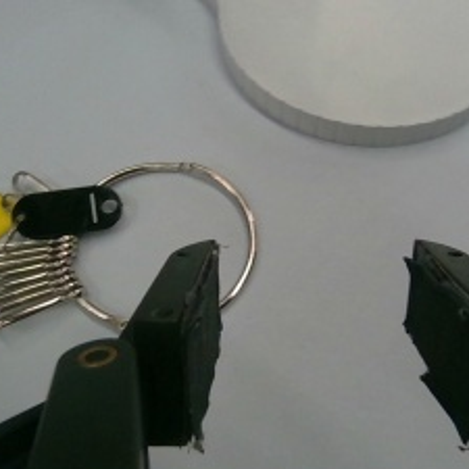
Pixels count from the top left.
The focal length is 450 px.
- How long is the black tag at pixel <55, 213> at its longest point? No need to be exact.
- 5 cm
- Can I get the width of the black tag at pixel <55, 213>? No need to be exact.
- 2 cm
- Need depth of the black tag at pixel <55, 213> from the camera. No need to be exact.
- 20 cm
